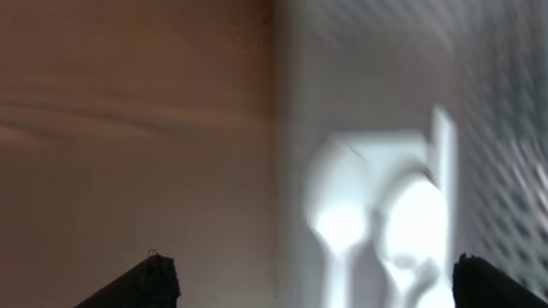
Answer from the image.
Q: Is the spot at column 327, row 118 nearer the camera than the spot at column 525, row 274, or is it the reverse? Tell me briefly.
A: The spot at column 525, row 274 is closer.
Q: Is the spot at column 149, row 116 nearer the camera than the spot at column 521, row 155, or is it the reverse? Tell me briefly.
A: The spot at column 521, row 155 is closer.
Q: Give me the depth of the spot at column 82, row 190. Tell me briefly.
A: Roughly 29.2 centimetres from the viewpoint.
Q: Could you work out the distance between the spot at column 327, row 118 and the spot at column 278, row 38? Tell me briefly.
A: It comes to 6.3 centimetres.
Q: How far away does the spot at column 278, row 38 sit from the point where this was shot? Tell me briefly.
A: Maybe 29.2 centimetres.
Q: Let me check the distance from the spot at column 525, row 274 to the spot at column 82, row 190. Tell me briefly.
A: Somewhere around 27.1 centimetres.
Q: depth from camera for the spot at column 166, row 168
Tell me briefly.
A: That's 29.1 centimetres.
